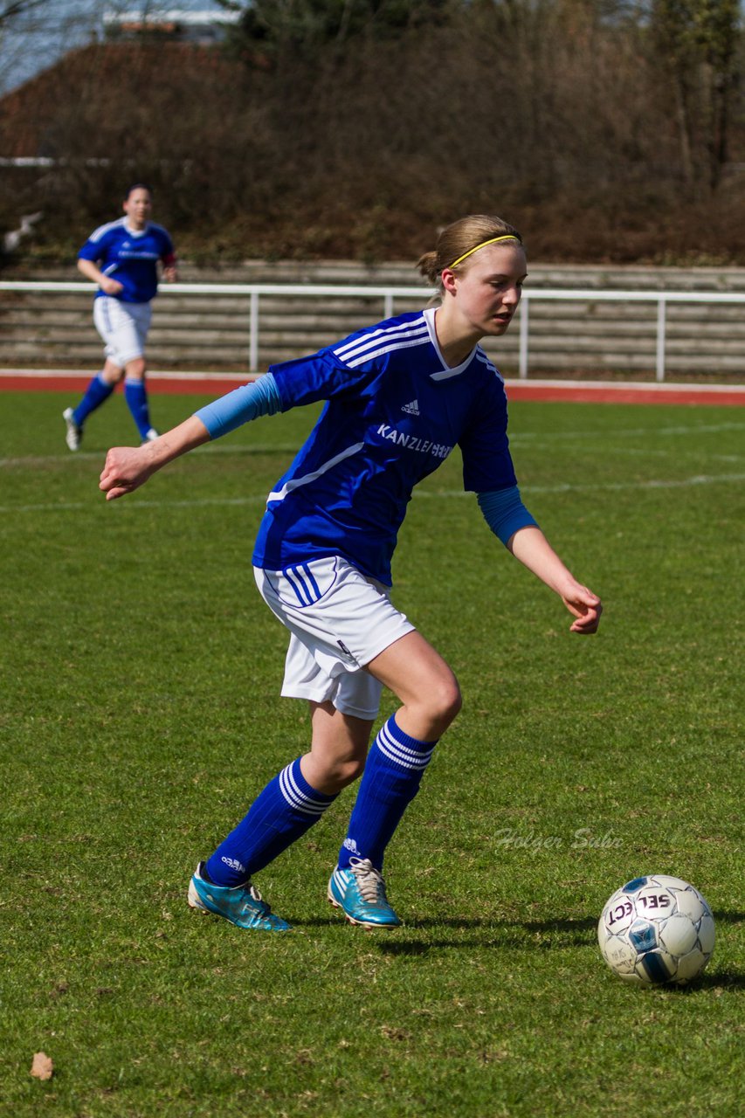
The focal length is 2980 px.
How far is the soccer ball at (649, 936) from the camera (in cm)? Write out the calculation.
Opposite edges: (597, 929), (715, 929)
Actual size: about 26.9 cm
Size in the image = 715 - 597 = 118 px
Depth = focal length * actual size / size in the image = 2980 * 26.9 / 118 = 679.3 cm
